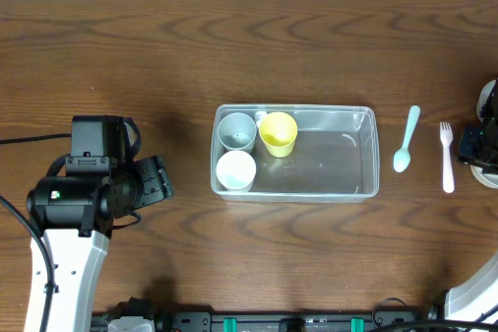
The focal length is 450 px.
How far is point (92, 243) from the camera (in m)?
0.442
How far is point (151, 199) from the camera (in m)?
0.638
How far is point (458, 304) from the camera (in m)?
0.657
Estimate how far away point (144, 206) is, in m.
0.638
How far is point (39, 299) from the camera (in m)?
0.416
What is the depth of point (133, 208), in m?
0.639
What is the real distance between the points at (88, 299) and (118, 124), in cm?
20.7
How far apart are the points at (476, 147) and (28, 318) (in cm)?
73.7
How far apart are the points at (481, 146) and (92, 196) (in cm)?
65.1
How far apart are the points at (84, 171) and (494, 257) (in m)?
0.523
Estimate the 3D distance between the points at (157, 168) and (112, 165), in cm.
12.3
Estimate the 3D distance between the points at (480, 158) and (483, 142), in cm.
4.5
